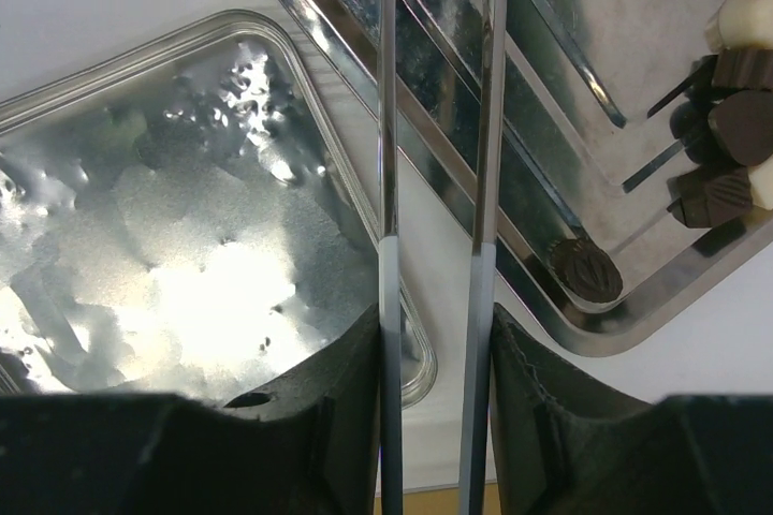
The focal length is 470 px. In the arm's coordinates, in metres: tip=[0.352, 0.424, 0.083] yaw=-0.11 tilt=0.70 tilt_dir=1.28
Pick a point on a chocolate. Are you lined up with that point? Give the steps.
Chocolate: pixel (752, 118)
Going straight down, the gripper lands at: (416, 265)
Gap right in the picture: about 0.146 m
Gap up in the picture: about 0.065 m
Picture right, in the arm's axes = (cos(yaw), sin(yaw)) = (cos(-0.11), sin(-0.11)) = (0.994, -0.110)
Picture up, in the arm's axes = (-sin(yaw), cos(yaw)) = (0.110, 0.994)
Move = gap right * picture right + gap up * picture up = 0.146 * (0.994, -0.110) + 0.065 * (0.110, 0.994) = (0.152, 0.049) m
New position = tip + move = (0.352, 0.424) + (0.152, 0.049) = (0.504, 0.473) m
Length of the move = sqrt(0.152^2 + 0.049^2) = 0.160 m
Lined up (within 0.02 m)? 0.160 >= 0.02, so no
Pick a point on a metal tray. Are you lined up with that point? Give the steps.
Metal tray: pixel (183, 220)
Going straight down, the gripper lands at: (416, 265)
Gap right in the picture: about -0.100 m
Gap up in the picture: about 0.024 m
Picture right, in the arm's axes = (cos(yaw), sin(yaw)) = (cos(-0.11), sin(-0.11)) = (0.994, -0.110)
Picture up, in the arm's axes = (-sin(yaw), cos(yaw)) = (0.110, 0.994)
Move = gap right * picture right + gap up * picture up = -0.100 * (0.994, -0.110) + 0.024 * (0.110, 0.994) = (-0.097, 0.035) m
New position = tip + move = (0.352, 0.424) + (-0.097, 0.035) = (0.255, 0.459) m
Length of the move = sqrt((-0.097)^2 + 0.035^2) = 0.103 m
Lined up (within 0.02 m)? 0.103 >= 0.02, so no
